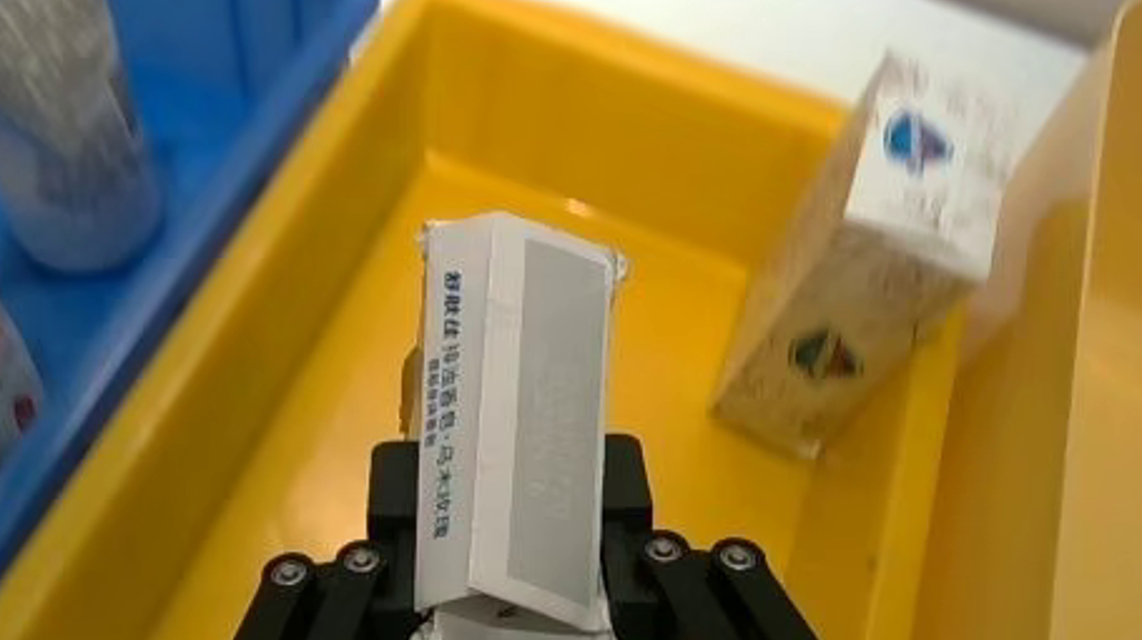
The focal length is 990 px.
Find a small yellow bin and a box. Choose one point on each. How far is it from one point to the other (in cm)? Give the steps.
Small yellow bin: at (490, 101), depth ≈ 30.8 cm
Box: at (892, 234), depth ≈ 21.6 cm
Gap in the image plane ≈ 10.2 cm
Depth gap = 30.8 − 21.6 = 9.2 cm
Distance = √(gap in the image plane² + depth gap²) = √(10.2² + 9.2²) = 13.7 cm
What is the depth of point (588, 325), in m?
0.159
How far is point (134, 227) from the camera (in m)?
0.293
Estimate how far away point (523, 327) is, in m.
0.155
